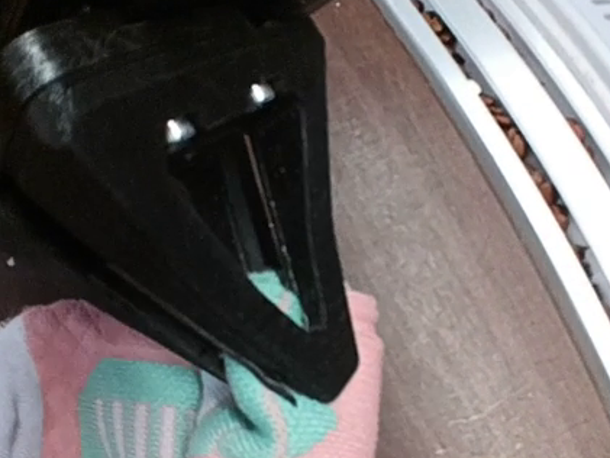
Operator: Who's closer to the camera, the surface at (x=470, y=358) or the surface at (x=347, y=389)?
Robot: The nearer one is the surface at (x=347, y=389).
Operator: Is the rail at (x=591, y=210) nearer than 21 centimeters to the camera or not? Return a boolean.
Robot: true
Operator: Does the surface at (x=58, y=239) lie beyond 3.9 centimeters of the camera? Return a boolean.
Robot: true
